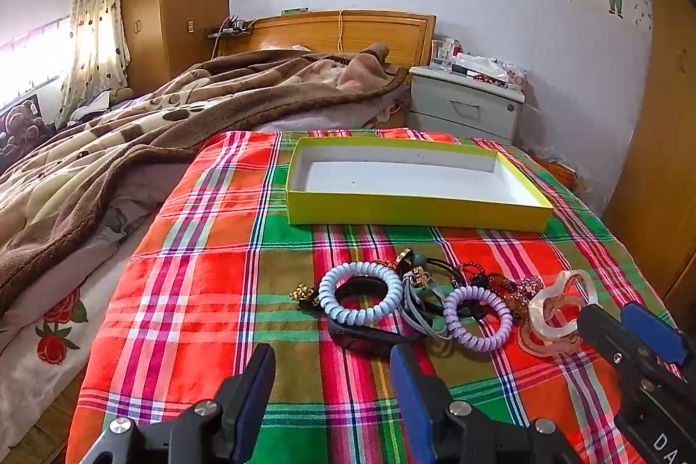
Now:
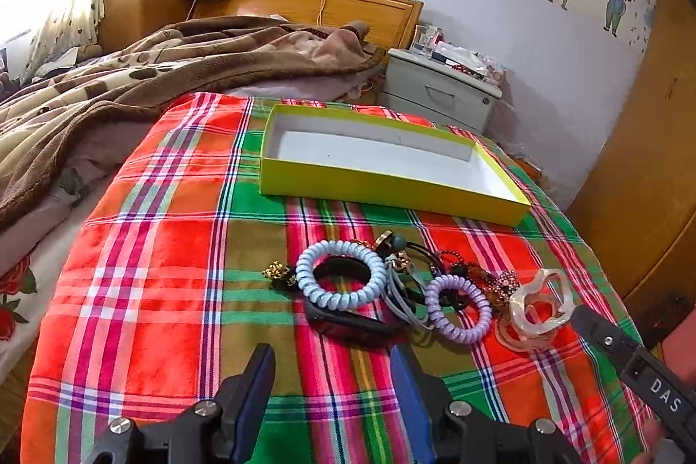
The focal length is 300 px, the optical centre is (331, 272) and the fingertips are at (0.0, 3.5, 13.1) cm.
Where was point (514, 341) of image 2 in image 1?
[537, 347]
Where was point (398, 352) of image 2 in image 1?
[399, 356]
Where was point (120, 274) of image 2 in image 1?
[163, 301]
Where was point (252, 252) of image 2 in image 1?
[280, 277]
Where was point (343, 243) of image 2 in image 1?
[363, 264]
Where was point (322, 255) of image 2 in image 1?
[343, 276]
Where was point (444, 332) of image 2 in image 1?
[462, 341]
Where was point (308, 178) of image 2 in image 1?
[332, 206]
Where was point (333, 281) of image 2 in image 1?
[357, 300]
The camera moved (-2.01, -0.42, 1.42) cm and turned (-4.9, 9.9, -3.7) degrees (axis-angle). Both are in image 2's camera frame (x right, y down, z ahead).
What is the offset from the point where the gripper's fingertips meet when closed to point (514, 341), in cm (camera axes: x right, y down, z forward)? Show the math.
In image 1: (537, 347)
Lens distortion: too large to triangulate
Depth ≈ 17.4 cm
Right of the camera ≈ 12.5 cm
Down from the camera ≈ 4.7 cm
Offset = (right, down, depth) - fingertips = (12.5, 4.7, 17.4) - (0.0, 3.5, 13.1) = (12.5, 1.2, 4.3) cm
Between the fingers? no
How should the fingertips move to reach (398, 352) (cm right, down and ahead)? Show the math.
In image 1: (399, 356)
Lens distortion: small
Corrected for the turn = (399, 356) rotated by (4.9, -9.9, 3.7) degrees = (341, 330)
Disparity in x = 341 - 398 = -57 px
Pixels from centre = 341 - 331 = 10 px
Depth = (focal length × move right - pixels from centre × move ahead) / disparity = (300 × (-2.01) - 10 × 1.42) / (-57) = (-603 - 14.2) / (-57) = -617.2 / (-57) = 10.8 cm
Right of the camera = (x - centre x) × depth / focal length = (398 - 331) × 10.8 / 300 = 2.4 cm
Down from the camera = (y - centre y) × depth / focal length = (352 - 272) × 10.8 / 300 = 2.9 cm
Offset = (right, down, depth) - fingertips = (2.4, 2.9, 10.8) - (0.0, 3.5, 13.1) = (2.4, -0.6, -2.3) cm
Between the fingers? maybe
